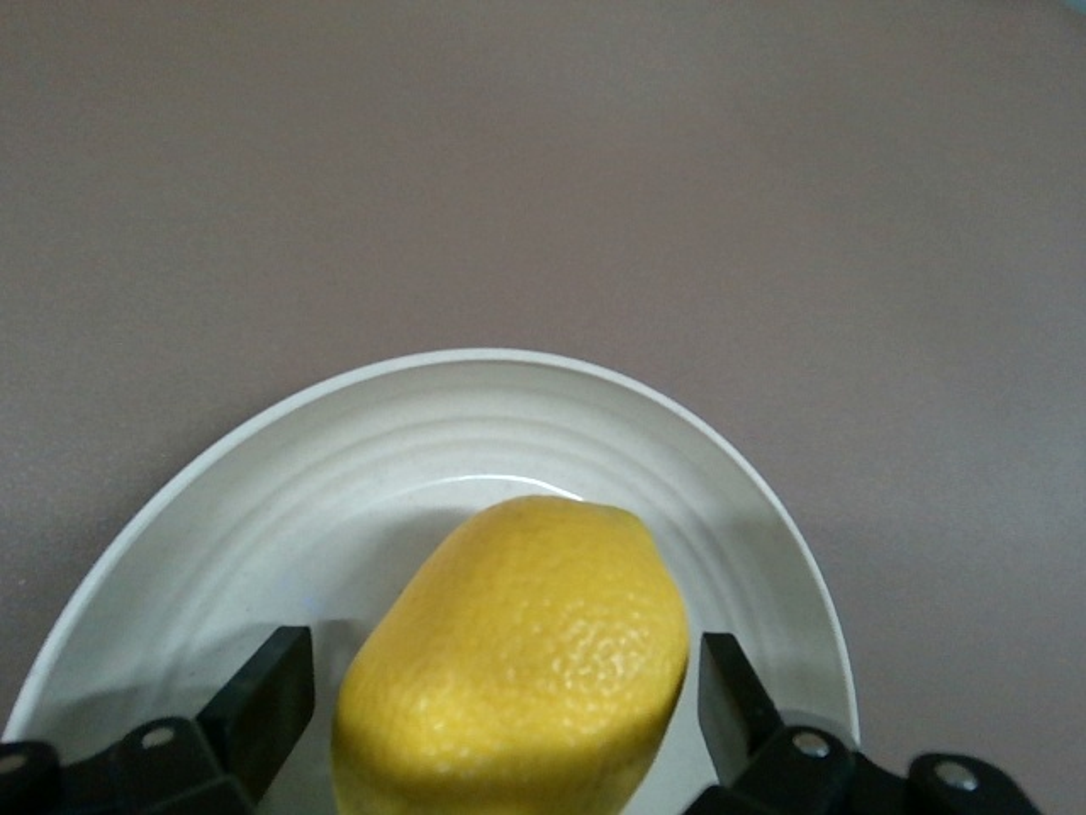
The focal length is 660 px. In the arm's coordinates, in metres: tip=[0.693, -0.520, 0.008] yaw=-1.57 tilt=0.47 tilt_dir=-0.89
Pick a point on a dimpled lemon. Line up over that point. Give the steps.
Dimpled lemon: pixel (518, 664)
Where the gripper would land: (507, 663)
Gap right in the picture ~ -0.014 m
Gap up in the picture ~ 0.008 m
Picture right, in the arm's axes = (cos(yaw), sin(yaw)) = (cos(-1.57), sin(-1.57)) = (0.001, -1.000)
Picture up, in the arm's axes = (-sin(yaw), cos(yaw)) = (1.000, 0.001)
Move = gap right * picture right + gap up * picture up = -0.014 * (0.001, -1.000) + 0.008 * (1.000, 0.001) = (0.008, 0.014) m
New position = tip + move = (0.693, -0.520) + (0.008, 0.014) = (0.701, -0.506) m
Length of the move = sqrt(0.008**2 + 0.014**2) = 0.016 m
Lined up already (within 0.02 m)? 0.016 < 0.02, so yes
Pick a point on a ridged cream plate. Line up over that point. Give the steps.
Ridged cream plate: pixel (511, 427)
Where the gripper would land: (507, 663)
Gap right in the picture ~ 0.000 m
Gap up in the picture ~ 0.059 m
Picture right, in the arm's axes = (cos(yaw), sin(yaw)) = (cos(-1.57), sin(-1.57)) = (0.001, -1.000)
Picture up, in the arm's axes = (-sin(yaw), cos(yaw)) = (1.000, 0.001)
Move = gap right * picture right + gap up * picture up = 0.000 * (0.001, -1.000) + 0.059 * (1.000, 0.001) = (0.059, 0.000) m
New position = tip + move = (0.693, -0.520) + (0.059, 0.000) = (0.752, -0.520) m
Length of the move = sqrt(0.059**2 + 0.000**2) = 0.059 m
Lined up already (within 0.02 m)? 0.059 >= 0.02, so no
